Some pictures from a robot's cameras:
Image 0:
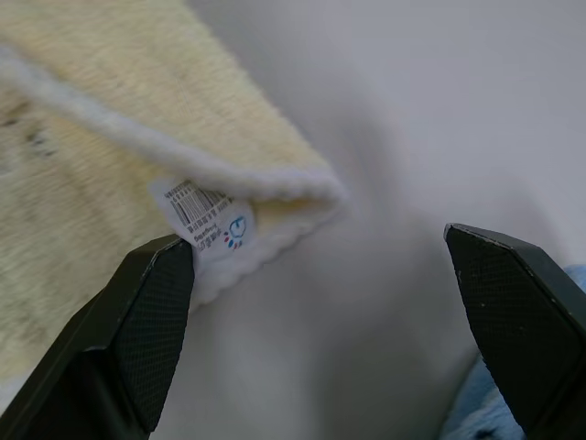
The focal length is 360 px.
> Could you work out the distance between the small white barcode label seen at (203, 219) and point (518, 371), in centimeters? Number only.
7.7
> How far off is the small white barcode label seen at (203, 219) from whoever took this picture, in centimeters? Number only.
9.5
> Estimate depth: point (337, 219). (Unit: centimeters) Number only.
12.1
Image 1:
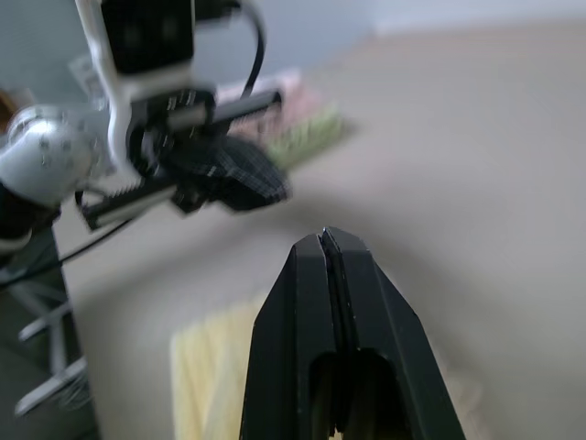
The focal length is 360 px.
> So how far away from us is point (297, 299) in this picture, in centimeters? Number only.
6.6
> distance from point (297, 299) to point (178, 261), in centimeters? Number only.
30.8
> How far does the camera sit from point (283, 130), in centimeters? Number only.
40.7
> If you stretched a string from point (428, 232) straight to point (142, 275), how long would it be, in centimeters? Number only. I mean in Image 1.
26.7
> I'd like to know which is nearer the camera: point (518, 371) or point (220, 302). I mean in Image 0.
point (518, 371)
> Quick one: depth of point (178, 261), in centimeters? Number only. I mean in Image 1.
35.3
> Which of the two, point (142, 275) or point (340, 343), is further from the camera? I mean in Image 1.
point (142, 275)
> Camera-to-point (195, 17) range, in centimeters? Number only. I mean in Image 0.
11.9
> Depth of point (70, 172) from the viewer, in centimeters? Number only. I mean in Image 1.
24.3
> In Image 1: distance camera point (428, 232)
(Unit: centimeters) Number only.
27.6
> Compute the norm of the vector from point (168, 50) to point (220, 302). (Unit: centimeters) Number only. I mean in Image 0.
7.9
